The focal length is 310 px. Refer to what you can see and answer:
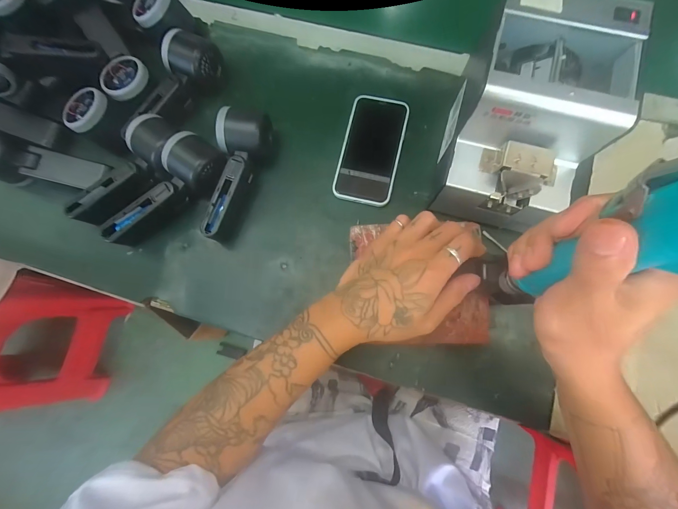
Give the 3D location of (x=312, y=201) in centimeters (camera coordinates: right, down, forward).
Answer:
(-3.4, -6.8, 39.4)

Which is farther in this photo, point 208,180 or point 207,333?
point 207,333

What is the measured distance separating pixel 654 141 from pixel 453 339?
381 mm

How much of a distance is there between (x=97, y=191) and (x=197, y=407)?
0.940 feet

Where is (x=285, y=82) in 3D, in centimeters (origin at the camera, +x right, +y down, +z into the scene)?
(-7.4, -23.6, 42.4)

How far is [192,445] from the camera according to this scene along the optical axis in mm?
265

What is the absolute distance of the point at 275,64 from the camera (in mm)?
433

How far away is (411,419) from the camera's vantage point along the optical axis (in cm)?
49.3

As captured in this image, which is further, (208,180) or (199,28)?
(199,28)

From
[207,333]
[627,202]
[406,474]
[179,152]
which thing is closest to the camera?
[627,202]

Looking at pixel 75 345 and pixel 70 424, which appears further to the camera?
pixel 70 424

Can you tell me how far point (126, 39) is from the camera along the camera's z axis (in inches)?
16.01

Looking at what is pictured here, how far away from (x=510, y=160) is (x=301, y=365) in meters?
0.272

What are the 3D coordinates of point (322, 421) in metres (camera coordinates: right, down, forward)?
(-0.026, 0.264, 0.484)

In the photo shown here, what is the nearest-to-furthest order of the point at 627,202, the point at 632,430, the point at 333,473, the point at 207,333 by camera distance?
the point at 627,202
the point at 632,430
the point at 333,473
the point at 207,333

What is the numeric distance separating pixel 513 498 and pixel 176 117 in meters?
1.290

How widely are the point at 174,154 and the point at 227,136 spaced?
2.52 inches

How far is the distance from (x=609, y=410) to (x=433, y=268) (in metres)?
0.155

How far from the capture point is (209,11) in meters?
0.450

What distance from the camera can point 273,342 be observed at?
0.965ft

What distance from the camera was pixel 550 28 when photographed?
27.8cm

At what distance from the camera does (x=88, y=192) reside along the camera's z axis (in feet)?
1.216

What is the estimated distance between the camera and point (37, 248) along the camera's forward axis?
0.415 m
